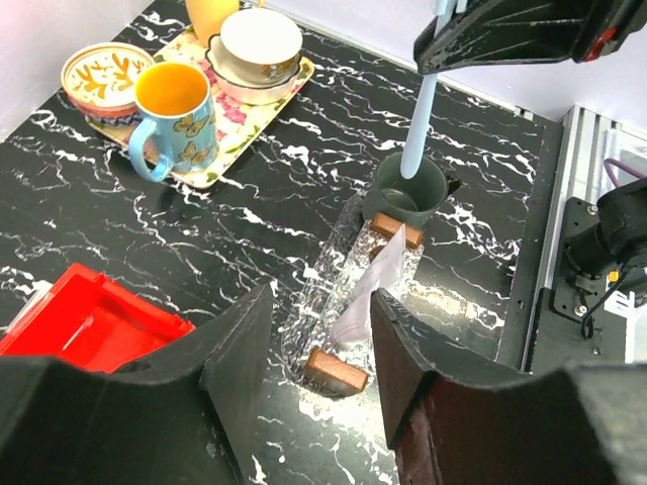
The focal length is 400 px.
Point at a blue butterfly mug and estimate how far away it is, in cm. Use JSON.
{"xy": [174, 100], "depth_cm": 49.5}
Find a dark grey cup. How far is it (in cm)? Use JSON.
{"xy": [409, 201], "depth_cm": 55.2}
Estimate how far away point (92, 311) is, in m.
0.437
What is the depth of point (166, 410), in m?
0.056
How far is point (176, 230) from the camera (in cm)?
50.1
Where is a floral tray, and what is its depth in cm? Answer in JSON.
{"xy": [241, 121], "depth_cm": 58.1}
